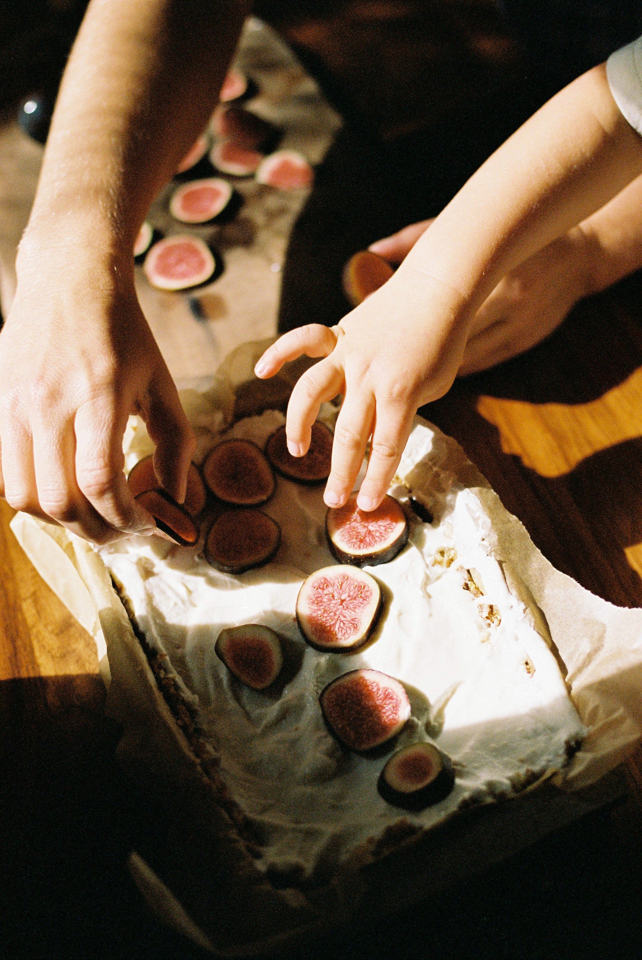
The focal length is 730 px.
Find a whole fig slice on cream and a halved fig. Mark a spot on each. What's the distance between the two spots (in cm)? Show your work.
Whole fig slice on cream: pixel (365, 708), depth ≈ 32.2 cm
Halved fig: pixel (338, 609), depth ≈ 34.3 cm
Gap in the image plane ≈ 4.2 cm
Depth gap = 34.3 - 32.2 = 2.1 cm
Straight-line distance = √(gap in the image plane² + depth gap²) = √(4.2² + 2.1²) = 4.7 cm
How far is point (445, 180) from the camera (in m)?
0.515
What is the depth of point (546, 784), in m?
0.287
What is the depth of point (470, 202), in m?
0.322
